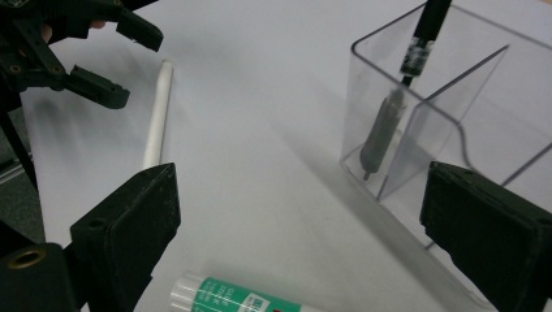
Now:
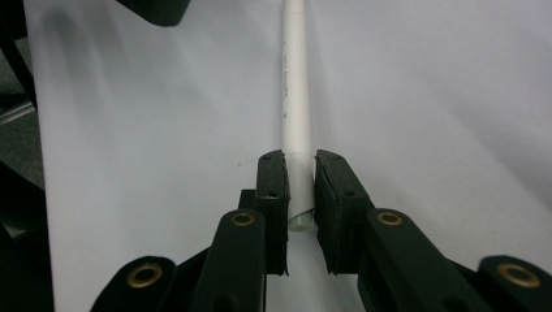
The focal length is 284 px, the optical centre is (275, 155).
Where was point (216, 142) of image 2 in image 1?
hidden
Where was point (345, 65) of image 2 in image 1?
[227, 116]
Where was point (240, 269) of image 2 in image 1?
on the gripper
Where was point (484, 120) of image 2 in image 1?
[299, 138]
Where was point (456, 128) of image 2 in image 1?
[284, 144]
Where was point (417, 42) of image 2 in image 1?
[268, 98]
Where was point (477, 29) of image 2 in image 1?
[301, 88]
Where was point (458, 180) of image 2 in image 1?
[282, 171]
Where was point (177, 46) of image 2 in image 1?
[127, 115]
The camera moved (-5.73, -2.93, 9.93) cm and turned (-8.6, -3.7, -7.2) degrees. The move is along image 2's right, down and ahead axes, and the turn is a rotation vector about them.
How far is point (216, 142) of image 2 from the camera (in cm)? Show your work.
Match in image 1: hidden, so can't triangulate
Depth ≈ 14.1 cm
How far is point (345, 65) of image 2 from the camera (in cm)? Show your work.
Match in image 1: (227, 116)
Lens distortion: small
With the camera's turn undone = (227, 116) rotated by (8.6, 3.7, 7.2) degrees = (252, 67)
Parallax in x = 252 − 345 = -93 px
Pixels from centre = 252 − 275 = -23 px
Depth = (focal length × move right − pixels from centre × move ahead) / parallax = (284 × (-5.73) − (-23) × 9.93) / (-93) = (-1627.32 − (-228.39)) / (-93) = -1398.93 / (-93) = 15.0 cm
